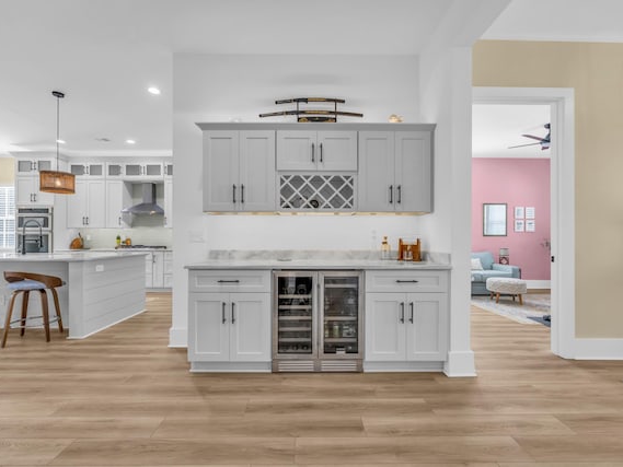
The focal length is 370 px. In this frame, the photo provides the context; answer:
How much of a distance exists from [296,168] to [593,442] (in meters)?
2.89

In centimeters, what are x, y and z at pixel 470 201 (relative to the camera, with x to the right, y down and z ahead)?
(135, -27, 318)

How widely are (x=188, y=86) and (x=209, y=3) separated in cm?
105

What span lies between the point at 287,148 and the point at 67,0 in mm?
2097

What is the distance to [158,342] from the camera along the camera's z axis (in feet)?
13.6

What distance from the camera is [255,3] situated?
3052 millimetres

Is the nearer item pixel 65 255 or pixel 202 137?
pixel 202 137

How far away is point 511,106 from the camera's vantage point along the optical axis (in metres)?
5.40

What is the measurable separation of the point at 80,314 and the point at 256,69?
3.44 meters

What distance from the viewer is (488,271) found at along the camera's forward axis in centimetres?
732

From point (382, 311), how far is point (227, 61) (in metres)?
3.00

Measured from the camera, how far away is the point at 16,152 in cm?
764

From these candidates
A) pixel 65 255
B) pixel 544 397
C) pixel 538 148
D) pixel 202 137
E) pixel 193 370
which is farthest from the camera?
pixel 538 148

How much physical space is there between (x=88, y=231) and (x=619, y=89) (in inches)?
367

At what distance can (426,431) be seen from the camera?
2.23 metres

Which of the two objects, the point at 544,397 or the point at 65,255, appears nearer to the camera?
the point at 544,397

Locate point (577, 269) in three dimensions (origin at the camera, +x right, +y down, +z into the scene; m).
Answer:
(2.59, 0.35, 3.66)

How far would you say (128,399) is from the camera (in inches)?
105

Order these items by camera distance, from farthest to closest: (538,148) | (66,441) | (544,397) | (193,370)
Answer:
(538,148), (193,370), (544,397), (66,441)

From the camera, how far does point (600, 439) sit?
7.11 ft

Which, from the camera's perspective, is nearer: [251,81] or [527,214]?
[251,81]

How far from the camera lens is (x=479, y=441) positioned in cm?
213

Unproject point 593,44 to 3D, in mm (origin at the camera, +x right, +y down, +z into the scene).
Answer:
(2762, -1854, 3682)
